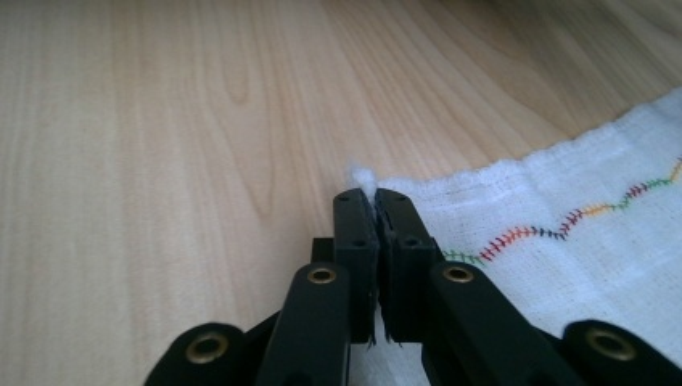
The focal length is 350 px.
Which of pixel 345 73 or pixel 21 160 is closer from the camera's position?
pixel 21 160

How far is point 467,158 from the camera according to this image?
13.4 cm

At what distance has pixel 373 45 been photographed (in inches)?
6.18

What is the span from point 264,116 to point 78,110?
0.066 m

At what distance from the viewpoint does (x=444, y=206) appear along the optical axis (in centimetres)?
10.4

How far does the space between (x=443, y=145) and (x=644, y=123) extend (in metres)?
0.098

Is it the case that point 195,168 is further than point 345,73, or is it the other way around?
point 345,73

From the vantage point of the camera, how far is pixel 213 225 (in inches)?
4.36

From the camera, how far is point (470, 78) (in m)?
0.155

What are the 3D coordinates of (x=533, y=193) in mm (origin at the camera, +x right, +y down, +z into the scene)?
(62, 0, 112)

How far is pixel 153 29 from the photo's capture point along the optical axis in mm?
146

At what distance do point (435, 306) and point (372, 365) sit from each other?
27 mm

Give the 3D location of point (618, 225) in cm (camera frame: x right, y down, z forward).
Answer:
(9.2, 1.1, 11.4)

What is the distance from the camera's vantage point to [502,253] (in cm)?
9.6

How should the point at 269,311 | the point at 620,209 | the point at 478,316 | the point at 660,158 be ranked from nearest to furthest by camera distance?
the point at 478,316 → the point at 269,311 → the point at 620,209 → the point at 660,158

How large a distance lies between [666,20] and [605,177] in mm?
129

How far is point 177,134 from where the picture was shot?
12.4cm
